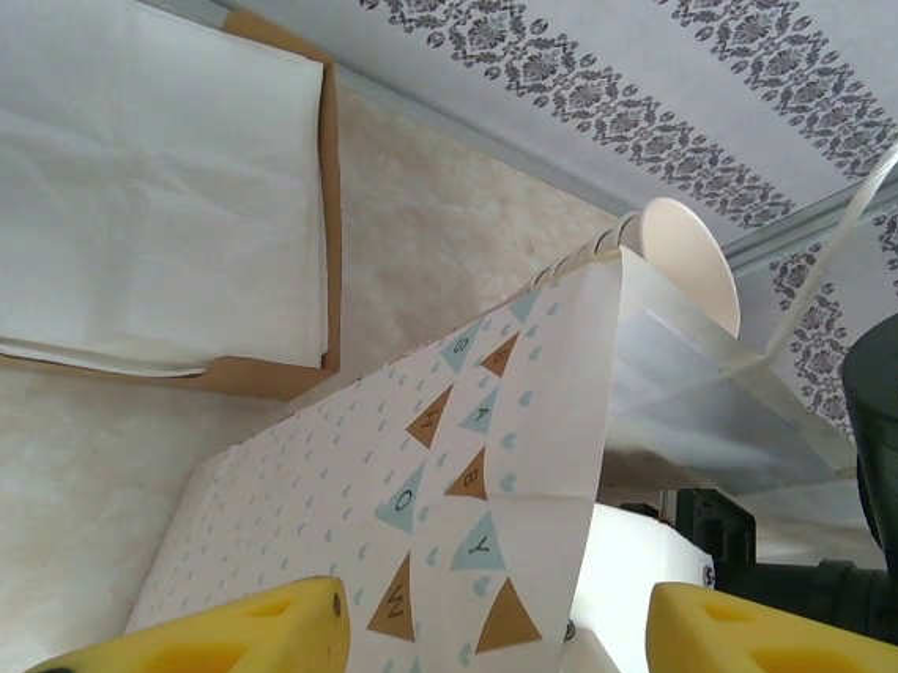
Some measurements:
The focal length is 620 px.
required lateral move for the cardboard box @ <243, 377> ... left
the cardboard box @ <243, 377> ahead of fingertips along the gripper's axis ... 214 mm
